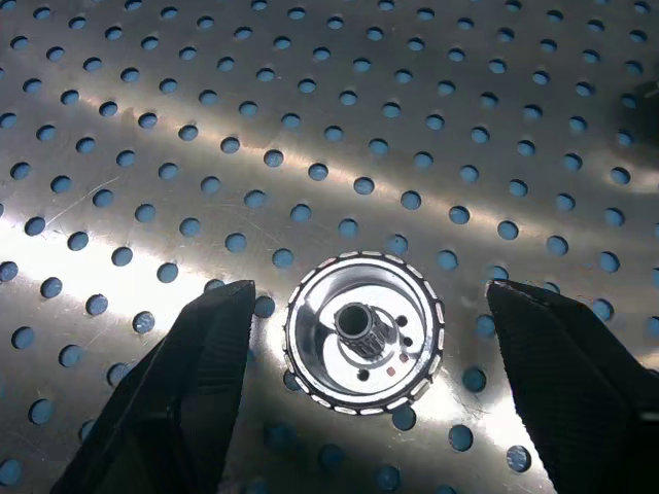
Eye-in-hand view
Q: distance between the surface at (517, 41) and the surface at (290, 263)? Measure in cm. No need to be exact.
Answer:
13cm
Please tell me the depth of the surface at (339, 253) as seen from the camera. Measure in cm. No need to be exact.
Answer:
13cm
Calculate the distance from the surface at (339, 253) to the surface at (458, 271). Measure in cm. No need to be exact.
Answer:
4cm
How much distance separates the camera from the surface at (619, 322)? Measure in cm. No need to be exact.
Answer:
12cm
